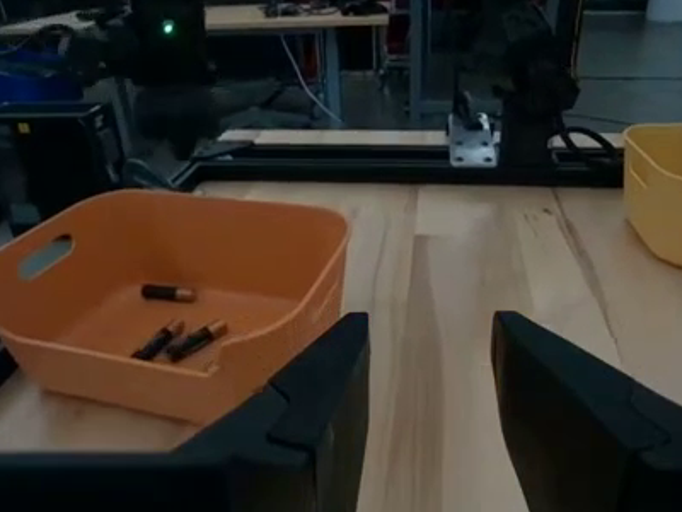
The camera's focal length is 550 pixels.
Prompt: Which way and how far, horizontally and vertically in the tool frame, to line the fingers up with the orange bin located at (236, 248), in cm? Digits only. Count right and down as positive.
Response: (-11.0, 8.3)

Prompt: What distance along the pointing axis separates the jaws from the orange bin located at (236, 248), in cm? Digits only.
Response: 26.9

